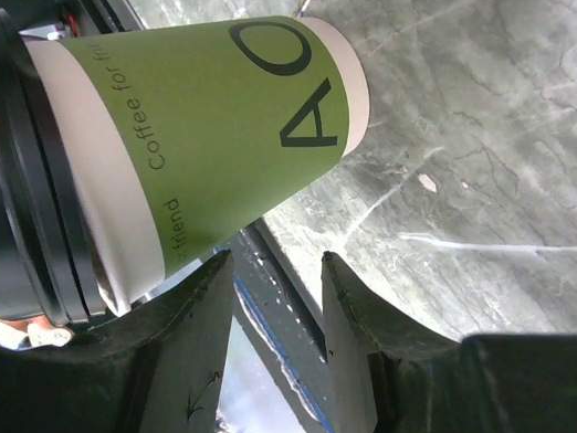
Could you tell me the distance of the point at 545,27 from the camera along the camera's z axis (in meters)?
0.107

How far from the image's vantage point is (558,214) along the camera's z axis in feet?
0.414

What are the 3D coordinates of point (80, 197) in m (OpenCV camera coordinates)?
(-0.048, -0.004, 0.099)

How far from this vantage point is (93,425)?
0.055 m

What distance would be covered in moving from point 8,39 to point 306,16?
10.9cm

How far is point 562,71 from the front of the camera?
10.9 centimetres

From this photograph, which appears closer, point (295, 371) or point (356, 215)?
point (356, 215)

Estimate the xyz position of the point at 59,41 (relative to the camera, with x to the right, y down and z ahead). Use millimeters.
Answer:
(-60, -46, 113)

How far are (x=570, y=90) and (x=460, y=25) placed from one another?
3.6 cm

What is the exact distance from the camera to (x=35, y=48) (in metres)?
0.105

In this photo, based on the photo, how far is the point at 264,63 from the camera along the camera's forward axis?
0.136 meters

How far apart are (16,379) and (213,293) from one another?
0.240ft

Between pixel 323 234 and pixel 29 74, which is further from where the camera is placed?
pixel 323 234

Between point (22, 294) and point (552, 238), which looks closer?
point (22, 294)

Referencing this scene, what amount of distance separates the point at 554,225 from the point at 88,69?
13.7cm

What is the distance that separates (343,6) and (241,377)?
0.433 m

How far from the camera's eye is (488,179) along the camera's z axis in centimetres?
14.0

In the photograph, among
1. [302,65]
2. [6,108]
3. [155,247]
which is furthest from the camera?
[302,65]

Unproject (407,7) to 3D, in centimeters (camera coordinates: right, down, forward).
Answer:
(3.8, -6.6, 13.5)

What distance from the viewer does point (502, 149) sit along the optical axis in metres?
0.131

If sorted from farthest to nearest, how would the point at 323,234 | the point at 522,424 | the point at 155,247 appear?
the point at 323,234 → the point at 155,247 → the point at 522,424

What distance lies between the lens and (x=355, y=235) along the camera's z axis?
0.692ft

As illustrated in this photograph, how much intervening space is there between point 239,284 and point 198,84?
0.261 m
